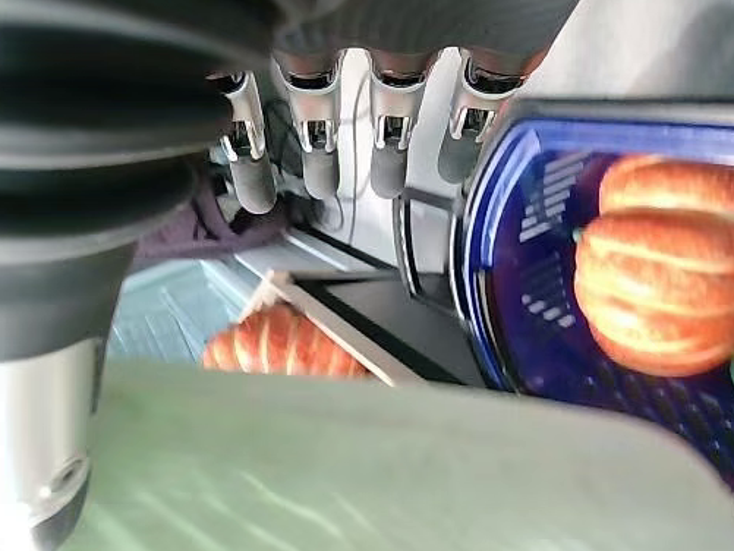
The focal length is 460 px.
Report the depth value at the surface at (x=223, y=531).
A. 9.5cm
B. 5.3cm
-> A. 9.5cm
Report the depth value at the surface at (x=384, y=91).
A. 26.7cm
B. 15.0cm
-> B. 15.0cm
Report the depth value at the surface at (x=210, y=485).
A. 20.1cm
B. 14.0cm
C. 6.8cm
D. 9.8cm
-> D. 9.8cm
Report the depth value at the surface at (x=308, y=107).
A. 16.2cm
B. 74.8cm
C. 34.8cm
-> A. 16.2cm
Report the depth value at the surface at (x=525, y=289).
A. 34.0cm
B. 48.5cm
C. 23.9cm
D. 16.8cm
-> B. 48.5cm
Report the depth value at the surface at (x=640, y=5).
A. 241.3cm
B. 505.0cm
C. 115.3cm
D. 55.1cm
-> D. 55.1cm
